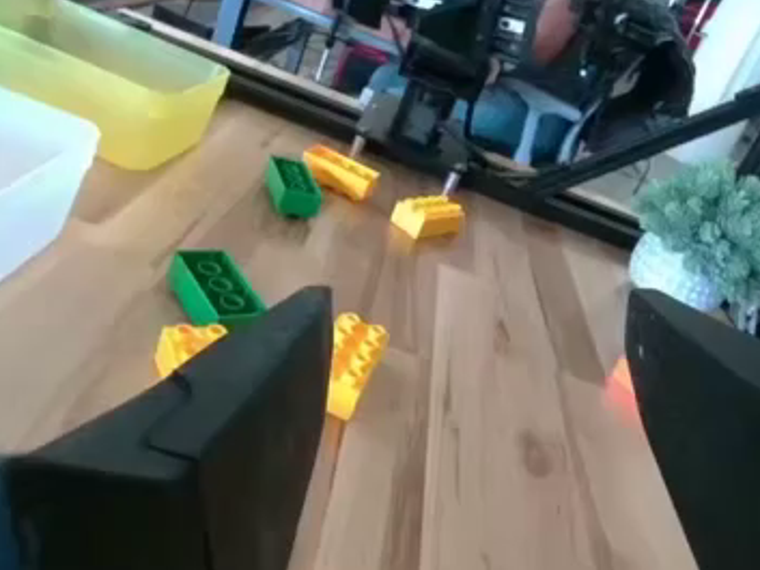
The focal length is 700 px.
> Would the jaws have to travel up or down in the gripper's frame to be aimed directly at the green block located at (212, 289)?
Down
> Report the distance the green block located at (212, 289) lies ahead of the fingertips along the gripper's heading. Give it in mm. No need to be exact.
245 mm
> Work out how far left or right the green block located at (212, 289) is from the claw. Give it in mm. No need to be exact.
Left: 130 mm
